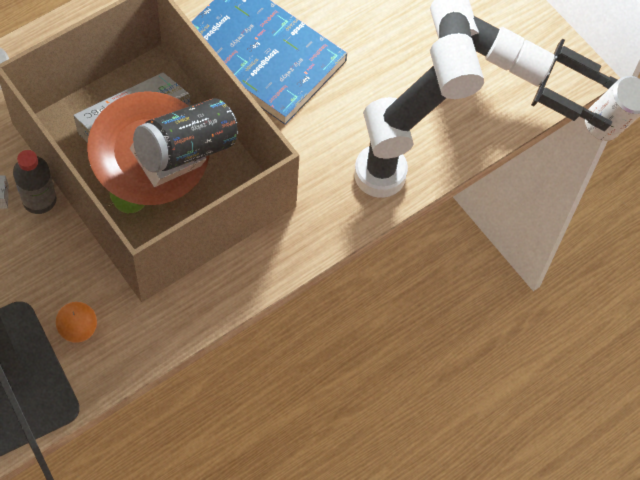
more remote of the bottle near (34, 183) and the surface at (51, 5) = surface at (51, 5)
the book near (270, 52) or the surface at (415, 329) in front = book near (270, 52)
lens-to-jar near (185, 135) distance (meters) = 2.01
the surface at (629, 140) vs the surface at (242, 16) nearer = surface at (242, 16)
the can near (617, 108) distance to camera (meters) = 2.12
